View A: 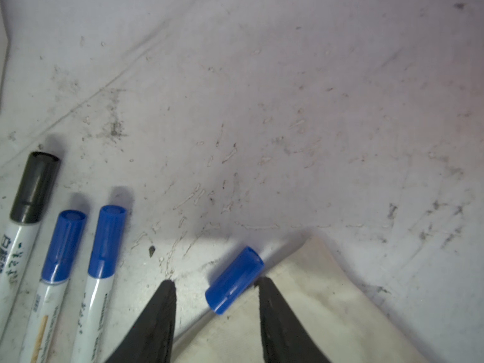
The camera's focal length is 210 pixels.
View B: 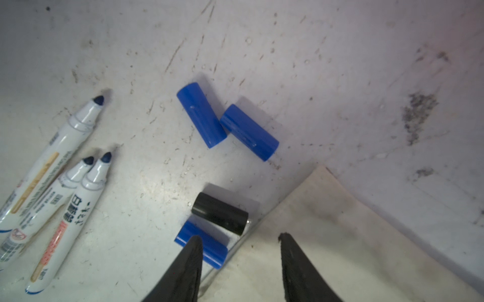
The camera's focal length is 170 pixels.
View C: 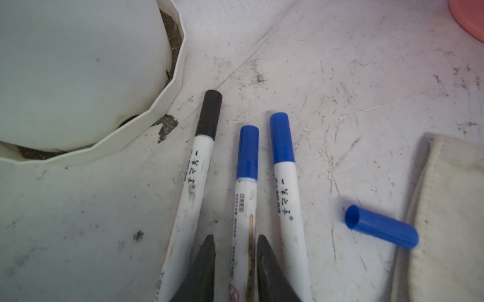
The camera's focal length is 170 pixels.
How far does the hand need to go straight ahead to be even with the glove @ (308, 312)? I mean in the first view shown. ~0.4 inches
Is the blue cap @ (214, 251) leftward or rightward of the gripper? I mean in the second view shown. Left
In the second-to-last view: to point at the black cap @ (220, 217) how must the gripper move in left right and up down Left 0.4 inches, then up 0.2 inches
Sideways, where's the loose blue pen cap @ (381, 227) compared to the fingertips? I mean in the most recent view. Right 3.3 inches
